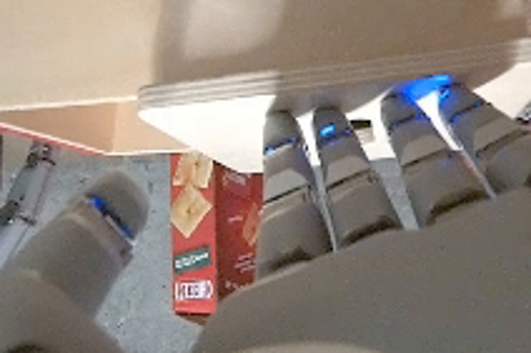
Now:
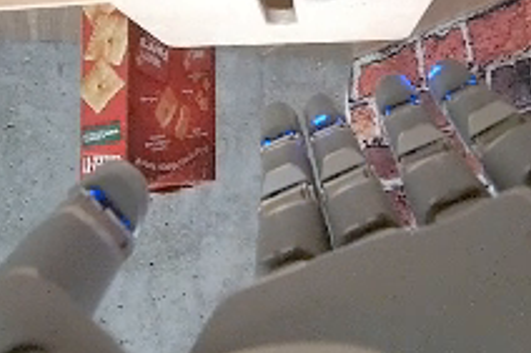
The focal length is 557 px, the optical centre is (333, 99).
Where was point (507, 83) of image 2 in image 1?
out of view
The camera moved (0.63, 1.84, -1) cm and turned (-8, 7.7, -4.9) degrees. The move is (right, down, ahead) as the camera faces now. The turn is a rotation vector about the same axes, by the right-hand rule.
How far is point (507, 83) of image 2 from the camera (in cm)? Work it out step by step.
In image 1: out of view, so can't triangulate
Depth ≈ 68.4 cm
